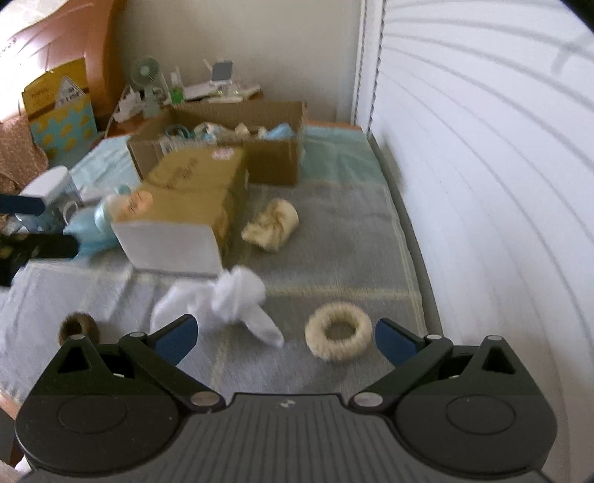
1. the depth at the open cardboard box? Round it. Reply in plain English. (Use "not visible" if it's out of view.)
The open cardboard box appears at a camera distance of 12 inches.
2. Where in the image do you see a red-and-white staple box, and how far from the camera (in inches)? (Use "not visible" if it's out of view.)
not visible
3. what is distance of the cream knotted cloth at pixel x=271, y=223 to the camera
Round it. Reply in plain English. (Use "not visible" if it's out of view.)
The cream knotted cloth at pixel x=271, y=223 has a depth from the camera of 10 inches.
